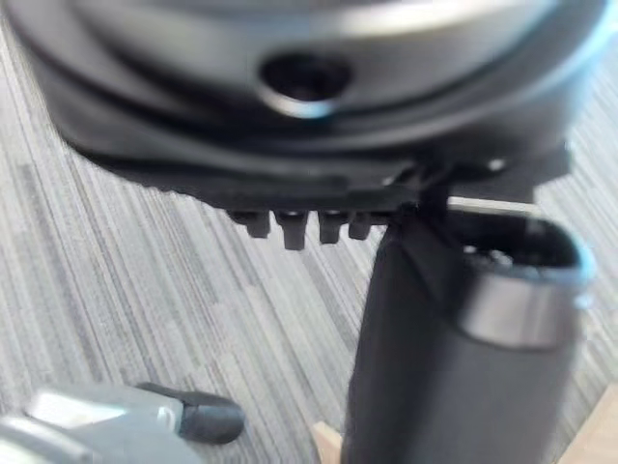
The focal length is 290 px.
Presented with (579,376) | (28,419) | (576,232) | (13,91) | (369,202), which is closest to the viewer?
(369,202)

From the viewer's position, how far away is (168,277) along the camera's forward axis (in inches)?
21.27

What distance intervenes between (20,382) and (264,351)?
0.375 metres

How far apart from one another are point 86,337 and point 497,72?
627 millimetres

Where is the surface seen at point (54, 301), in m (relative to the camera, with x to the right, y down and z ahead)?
(-0.447, 0.083, 0.478)

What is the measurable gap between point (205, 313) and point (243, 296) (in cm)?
7.6

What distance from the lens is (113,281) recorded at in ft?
1.679

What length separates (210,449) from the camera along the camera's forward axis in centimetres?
48.8

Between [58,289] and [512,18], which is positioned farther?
[58,289]

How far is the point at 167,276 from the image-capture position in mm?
540

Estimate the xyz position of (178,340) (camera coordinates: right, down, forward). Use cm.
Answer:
(-25.7, 16.0, 51.6)

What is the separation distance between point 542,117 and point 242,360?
57.1 centimetres

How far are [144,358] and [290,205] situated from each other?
1.824 ft

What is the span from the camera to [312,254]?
63.7cm

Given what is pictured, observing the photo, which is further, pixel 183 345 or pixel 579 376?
pixel 579 376

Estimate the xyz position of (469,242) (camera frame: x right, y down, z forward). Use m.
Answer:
(0.027, -0.002, 0.053)

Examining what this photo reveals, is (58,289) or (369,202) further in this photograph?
(58,289)

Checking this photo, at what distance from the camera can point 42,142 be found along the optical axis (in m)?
0.538

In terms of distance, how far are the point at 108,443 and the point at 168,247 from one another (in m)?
0.437

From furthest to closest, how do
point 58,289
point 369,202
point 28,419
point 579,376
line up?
point 579,376 → point 58,289 → point 28,419 → point 369,202

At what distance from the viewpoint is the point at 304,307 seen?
1.967 feet

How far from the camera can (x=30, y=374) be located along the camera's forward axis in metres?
0.443

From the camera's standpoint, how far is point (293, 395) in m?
0.546
